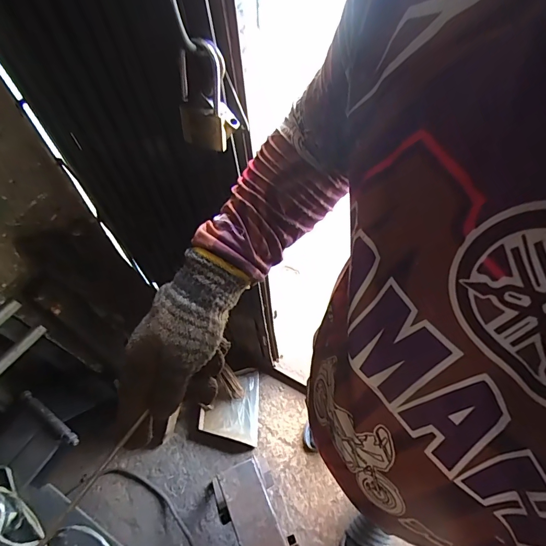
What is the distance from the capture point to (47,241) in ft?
2.917

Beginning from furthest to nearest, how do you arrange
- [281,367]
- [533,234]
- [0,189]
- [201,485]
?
1. [281,367]
2. [201,485]
3. [0,189]
4. [533,234]

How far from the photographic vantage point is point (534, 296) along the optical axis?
17.4cm

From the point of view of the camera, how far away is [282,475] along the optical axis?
1.157 metres

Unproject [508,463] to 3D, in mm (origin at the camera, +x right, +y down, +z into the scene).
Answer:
(135, 110, 218)

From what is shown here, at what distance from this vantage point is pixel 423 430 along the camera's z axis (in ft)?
0.836

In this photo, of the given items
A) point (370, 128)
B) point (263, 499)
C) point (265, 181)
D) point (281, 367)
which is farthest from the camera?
point (281, 367)

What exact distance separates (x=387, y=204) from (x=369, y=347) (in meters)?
0.102

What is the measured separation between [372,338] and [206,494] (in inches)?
43.76

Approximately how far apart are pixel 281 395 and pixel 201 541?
1.527 ft

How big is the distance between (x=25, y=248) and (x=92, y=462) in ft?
2.445

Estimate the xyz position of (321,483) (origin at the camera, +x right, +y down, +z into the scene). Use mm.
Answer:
(146, 636, 1144)

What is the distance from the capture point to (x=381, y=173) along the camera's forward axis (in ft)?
0.757

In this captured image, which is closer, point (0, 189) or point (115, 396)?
point (0, 189)

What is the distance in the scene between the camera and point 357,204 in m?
0.265

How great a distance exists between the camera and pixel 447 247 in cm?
19.6

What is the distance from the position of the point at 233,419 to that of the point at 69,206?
79.9 centimetres

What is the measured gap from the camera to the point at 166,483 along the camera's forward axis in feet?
3.804

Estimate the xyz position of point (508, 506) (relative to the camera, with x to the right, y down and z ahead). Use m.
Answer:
(0.144, 0.143, 0.232)

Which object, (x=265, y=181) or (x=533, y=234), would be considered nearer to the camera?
(x=533, y=234)

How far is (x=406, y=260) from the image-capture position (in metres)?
0.222

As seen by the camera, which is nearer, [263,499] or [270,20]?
[270,20]

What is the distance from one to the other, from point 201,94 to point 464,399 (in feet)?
1.261
